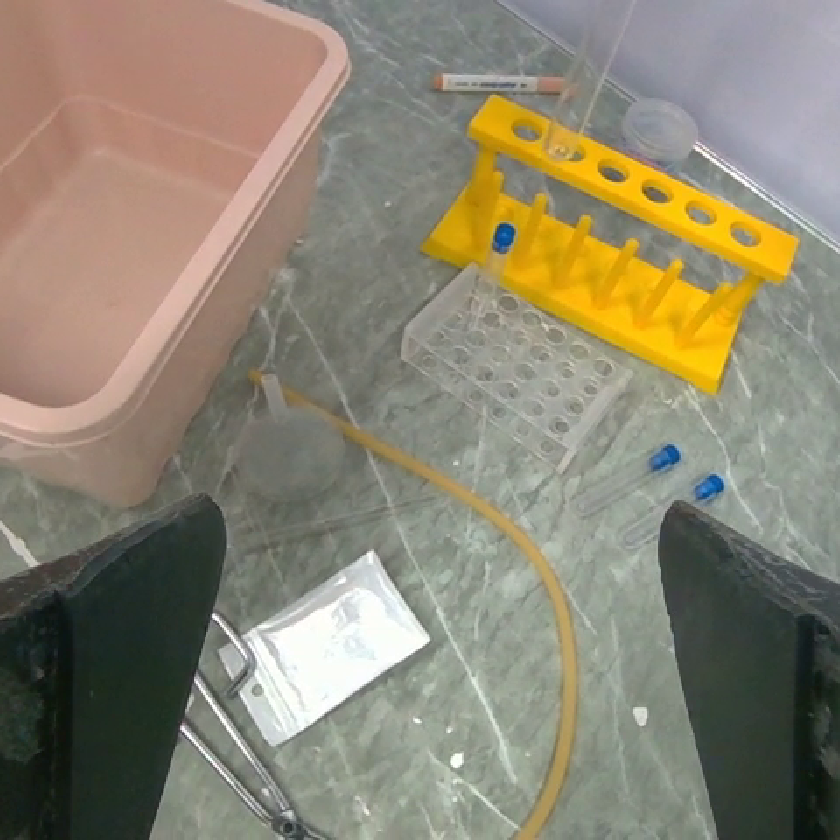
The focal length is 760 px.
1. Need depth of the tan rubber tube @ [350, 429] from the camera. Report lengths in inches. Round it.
18in
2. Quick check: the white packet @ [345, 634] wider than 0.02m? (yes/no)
yes
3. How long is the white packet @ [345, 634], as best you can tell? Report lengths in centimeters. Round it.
10cm
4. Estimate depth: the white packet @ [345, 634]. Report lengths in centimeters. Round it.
40cm
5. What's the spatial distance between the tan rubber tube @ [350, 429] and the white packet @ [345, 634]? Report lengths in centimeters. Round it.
13cm
